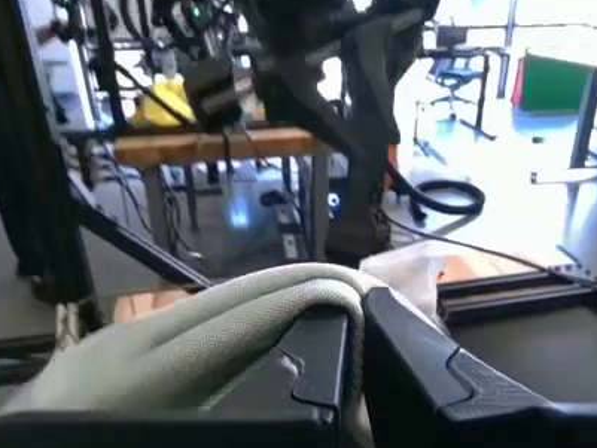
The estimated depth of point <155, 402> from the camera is 88 millimetres.
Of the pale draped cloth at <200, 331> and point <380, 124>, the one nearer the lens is the pale draped cloth at <200, 331>.
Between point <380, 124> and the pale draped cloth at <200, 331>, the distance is 254 millimetres.
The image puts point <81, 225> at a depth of 538 millimetres.
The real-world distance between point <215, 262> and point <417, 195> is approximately 1373 millimetres.
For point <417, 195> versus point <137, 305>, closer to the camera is point <137, 305>.
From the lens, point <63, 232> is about 534 millimetres away.
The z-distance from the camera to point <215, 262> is 2315 millimetres.
